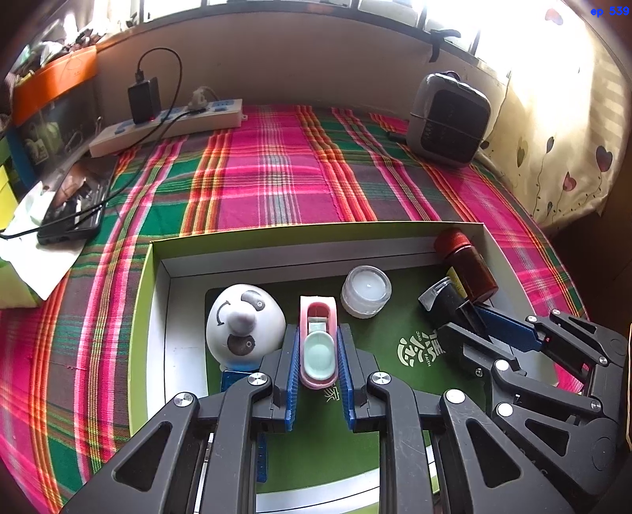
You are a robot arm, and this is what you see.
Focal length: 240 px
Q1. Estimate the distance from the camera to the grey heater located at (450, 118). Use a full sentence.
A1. The z-distance from the camera to the grey heater located at (450, 118) is 24.5 cm.

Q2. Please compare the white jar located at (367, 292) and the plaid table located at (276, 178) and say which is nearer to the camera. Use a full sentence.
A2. In this photo, of the white jar located at (367, 292) and the plaid table located at (276, 178), the one closer to the camera is the white jar.

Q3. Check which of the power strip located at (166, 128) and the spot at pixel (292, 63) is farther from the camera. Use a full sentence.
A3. In this photo, of the power strip located at (166, 128) and the spot at pixel (292, 63), the more distant one is the spot at pixel (292, 63).

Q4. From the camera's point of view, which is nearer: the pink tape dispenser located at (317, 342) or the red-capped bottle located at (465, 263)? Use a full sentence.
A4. In the depth comparison of the pink tape dispenser located at (317, 342) and the red-capped bottle located at (465, 263), the closer one is the pink tape dispenser.

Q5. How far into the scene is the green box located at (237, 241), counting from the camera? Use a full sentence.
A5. The range from the camera to the green box located at (237, 241) is 12.9 cm.

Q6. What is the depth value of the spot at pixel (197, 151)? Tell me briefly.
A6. The depth of the spot at pixel (197, 151) is 23.4 cm.

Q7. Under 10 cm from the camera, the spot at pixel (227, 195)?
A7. No

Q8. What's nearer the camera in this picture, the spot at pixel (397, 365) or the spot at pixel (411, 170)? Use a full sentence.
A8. Between the spot at pixel (397, 365) and the spot at pixel (411, 170), the one that comes first in depth is the spot at pixel (397, 365).

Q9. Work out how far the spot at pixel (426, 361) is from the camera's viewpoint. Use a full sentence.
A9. Looking through the camera, the spot at pixel (426, 361) is about 12.9 cm away.

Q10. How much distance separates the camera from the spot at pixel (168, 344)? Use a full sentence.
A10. From where the picture was taken, the spot at pixel (168, 344) is about 11.4 cm away.

